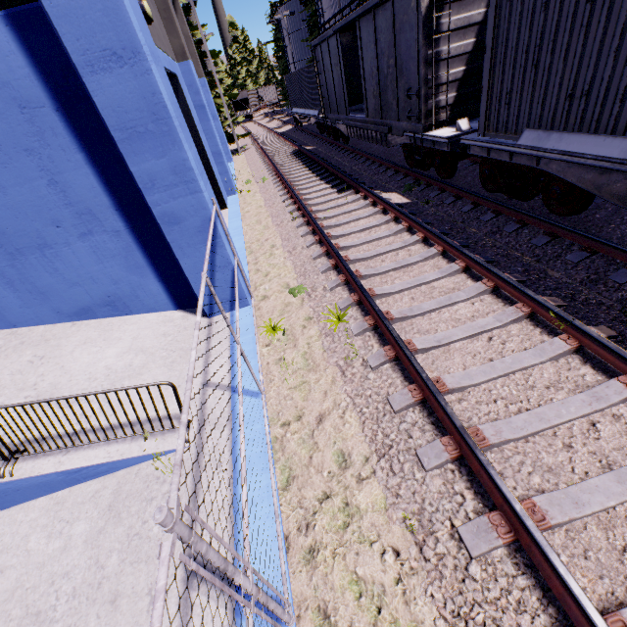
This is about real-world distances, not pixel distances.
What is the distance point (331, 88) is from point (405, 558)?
1814cm

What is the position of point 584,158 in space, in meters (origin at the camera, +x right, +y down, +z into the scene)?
(4.39, -2.52, 5.08)

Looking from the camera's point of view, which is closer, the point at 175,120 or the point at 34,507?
the point at 34,507

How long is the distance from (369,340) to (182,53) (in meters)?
13.4

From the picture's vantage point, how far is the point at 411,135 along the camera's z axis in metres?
9.62

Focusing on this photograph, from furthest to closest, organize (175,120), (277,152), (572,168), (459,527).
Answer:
(277,152) → (572,168) → (175,120) → (459,527)

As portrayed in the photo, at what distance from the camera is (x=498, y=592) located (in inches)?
96.5

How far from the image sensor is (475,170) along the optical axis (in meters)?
9.98

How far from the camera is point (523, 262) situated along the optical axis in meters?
5.86

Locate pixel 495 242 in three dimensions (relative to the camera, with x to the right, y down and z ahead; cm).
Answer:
(384, -150, 663)

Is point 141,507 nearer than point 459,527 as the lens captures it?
No

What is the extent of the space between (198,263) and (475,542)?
5612 millimetres

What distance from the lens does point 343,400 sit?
14.1 feet

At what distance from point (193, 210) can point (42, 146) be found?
2.35 meters

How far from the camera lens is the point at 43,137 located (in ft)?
15.8

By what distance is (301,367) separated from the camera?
495 centimetres

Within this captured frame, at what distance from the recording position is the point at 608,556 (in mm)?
2465

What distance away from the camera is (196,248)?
18.9 ft

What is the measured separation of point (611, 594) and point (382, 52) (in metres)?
12.6

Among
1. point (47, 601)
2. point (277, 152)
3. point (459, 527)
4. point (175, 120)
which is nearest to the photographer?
point (459, 527)

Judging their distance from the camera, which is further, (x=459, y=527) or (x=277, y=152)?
(x=277, y=152)

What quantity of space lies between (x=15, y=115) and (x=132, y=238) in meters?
2.21

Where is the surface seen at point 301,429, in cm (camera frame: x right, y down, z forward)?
(-16, 151, 407)
